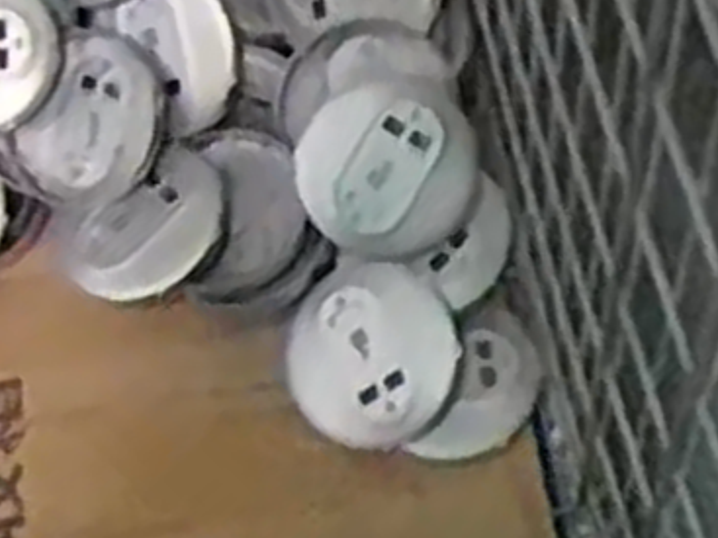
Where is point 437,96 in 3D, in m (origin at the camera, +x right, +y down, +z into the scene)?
(0.054, -0.119, 1.057)

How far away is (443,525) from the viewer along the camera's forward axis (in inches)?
42.73

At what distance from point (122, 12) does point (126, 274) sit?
18.7cm

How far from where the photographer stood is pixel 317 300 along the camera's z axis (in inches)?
42.91

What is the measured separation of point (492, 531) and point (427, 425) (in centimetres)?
8.6

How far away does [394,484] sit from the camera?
3.574 feet

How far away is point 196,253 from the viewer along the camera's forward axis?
110.1 centimetres

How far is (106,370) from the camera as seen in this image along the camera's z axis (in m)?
1.112

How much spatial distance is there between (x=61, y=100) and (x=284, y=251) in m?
0.194

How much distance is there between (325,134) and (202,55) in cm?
10.7

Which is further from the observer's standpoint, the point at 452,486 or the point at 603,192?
the point at 452,486

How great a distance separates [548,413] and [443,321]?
0.101 m

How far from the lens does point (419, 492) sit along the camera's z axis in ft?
3.573

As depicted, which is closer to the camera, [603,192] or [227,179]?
[603,192]

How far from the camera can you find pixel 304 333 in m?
1.095

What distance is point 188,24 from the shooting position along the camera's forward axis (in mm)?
1090

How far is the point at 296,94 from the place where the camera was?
1072 millimetres

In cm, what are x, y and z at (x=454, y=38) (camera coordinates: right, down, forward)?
(7.3, -17.6, 115.8)

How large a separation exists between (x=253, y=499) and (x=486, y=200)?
271 millimetres

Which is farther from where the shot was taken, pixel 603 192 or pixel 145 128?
pixel 145 128

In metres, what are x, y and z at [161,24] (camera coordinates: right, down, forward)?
(-0.141, -0.175, 1.091)
